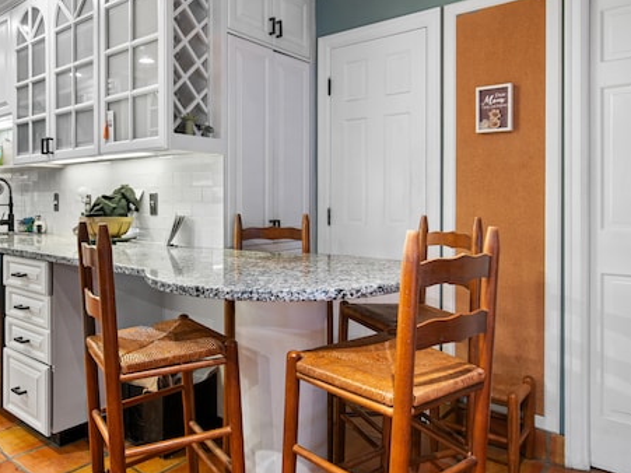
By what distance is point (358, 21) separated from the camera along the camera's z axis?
2.93 m

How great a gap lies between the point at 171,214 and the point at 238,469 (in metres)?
1.68

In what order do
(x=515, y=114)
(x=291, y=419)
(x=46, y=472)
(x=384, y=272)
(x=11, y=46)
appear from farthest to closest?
(x=11, y=46)
(x=515, y=114)
(x=46, y=472)
(x=384, y=272)
(x=291, y=419)

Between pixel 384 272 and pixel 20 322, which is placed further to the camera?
pixel 20 322

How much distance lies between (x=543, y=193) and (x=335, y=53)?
1.43 m

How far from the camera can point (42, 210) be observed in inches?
143

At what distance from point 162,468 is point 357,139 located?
6.47ft

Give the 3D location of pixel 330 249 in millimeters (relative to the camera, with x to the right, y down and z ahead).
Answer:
(86, 78, 3091)

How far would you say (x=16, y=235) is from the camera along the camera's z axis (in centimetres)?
334

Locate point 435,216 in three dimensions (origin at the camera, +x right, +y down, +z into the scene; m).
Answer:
(0.62, -0.11, 2.71)

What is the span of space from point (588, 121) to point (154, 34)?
1977mm

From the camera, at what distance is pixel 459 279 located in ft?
3.82

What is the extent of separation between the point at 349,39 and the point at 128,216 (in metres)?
1.63

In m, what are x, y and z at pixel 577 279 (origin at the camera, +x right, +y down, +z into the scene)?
(1.13, 0.18, 2.33)

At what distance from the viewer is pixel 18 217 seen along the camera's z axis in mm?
3819

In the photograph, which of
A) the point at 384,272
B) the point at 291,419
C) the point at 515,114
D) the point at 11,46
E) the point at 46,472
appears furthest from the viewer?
the point at 11,46

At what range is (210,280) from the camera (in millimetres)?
1406

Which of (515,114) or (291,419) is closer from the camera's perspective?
(291,419)

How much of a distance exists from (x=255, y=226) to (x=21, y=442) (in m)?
1.54

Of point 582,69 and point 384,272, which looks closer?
point 384,272

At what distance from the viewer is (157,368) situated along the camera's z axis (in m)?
1.39

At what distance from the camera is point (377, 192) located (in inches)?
115

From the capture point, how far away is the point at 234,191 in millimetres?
2628
